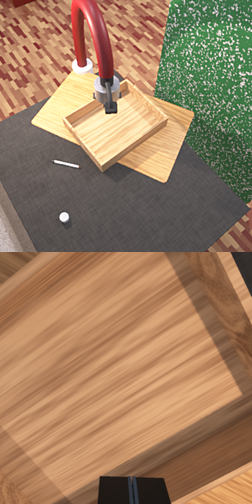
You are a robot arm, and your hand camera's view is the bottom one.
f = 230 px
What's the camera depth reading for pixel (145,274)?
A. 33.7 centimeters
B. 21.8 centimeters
B
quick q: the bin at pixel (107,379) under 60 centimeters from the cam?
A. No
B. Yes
B
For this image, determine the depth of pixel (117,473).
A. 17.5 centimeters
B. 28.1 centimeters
B
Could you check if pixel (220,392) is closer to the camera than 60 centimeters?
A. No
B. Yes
B
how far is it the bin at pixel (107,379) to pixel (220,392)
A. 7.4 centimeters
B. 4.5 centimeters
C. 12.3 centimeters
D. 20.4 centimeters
C
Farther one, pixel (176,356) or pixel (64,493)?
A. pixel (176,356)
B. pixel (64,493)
B
